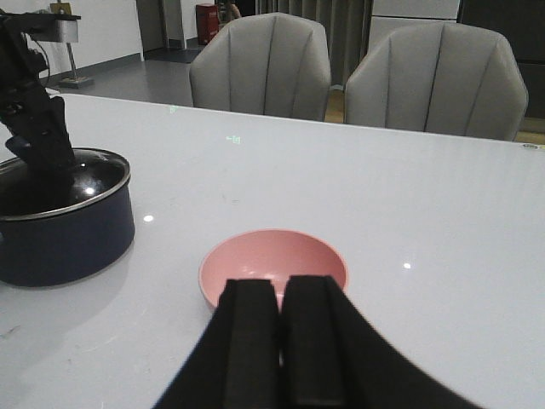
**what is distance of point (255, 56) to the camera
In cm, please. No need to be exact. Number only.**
141

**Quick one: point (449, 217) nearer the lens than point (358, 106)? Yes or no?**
yes

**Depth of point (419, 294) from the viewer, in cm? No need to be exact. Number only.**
44

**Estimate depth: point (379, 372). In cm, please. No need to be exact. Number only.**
8

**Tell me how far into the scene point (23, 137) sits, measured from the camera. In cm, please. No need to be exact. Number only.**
41

